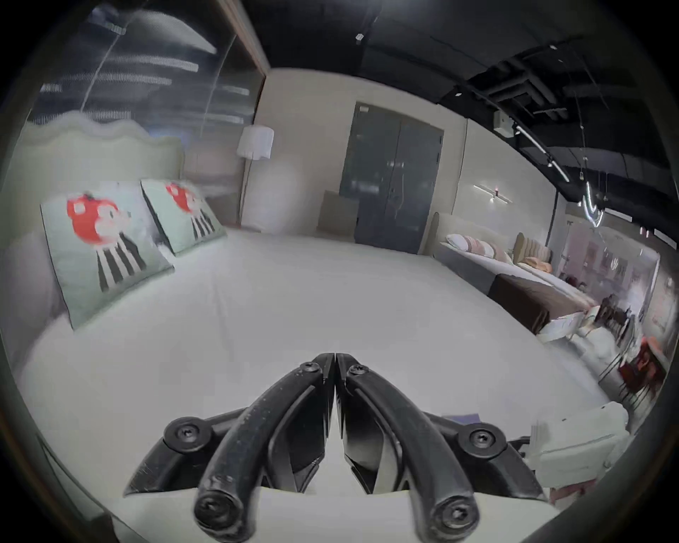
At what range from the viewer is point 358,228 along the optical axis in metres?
2.894

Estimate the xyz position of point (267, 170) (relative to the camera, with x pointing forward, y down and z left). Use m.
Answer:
(2.414, -1.366, 0.990)

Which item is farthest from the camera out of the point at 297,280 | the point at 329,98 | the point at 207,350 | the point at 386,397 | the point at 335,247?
the point at 329,98

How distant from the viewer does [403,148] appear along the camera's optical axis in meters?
2.509

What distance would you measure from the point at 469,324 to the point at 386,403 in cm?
66.7

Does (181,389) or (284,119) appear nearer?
(181,389)

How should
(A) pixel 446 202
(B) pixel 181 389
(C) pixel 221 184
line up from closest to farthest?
(B) pixel 181 389 < (C) pixel 221 184 < (A) pixel 446 202

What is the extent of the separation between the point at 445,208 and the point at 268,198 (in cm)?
271.5

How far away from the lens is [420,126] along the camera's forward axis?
2.383m

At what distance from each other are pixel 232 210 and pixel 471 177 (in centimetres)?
368.4

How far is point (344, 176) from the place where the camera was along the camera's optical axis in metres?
2.603

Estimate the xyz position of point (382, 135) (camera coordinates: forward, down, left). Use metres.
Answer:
(2.417, -1.945, -0.605)

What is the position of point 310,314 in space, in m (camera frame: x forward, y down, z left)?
(0.490, 0.108, 0.074)

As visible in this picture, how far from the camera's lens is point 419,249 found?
10.233 ft

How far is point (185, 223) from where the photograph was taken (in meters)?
0.699

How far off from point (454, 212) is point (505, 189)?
4.596 ft

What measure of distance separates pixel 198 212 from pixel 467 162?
369.1 centimetres

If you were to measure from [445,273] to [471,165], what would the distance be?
2828mm

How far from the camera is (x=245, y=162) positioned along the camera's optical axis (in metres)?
2.260

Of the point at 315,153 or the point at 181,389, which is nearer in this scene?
the point at 181,389

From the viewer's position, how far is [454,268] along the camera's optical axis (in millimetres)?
2351

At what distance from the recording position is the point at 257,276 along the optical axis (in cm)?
62.5

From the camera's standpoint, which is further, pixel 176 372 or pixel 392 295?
pixel 392 295
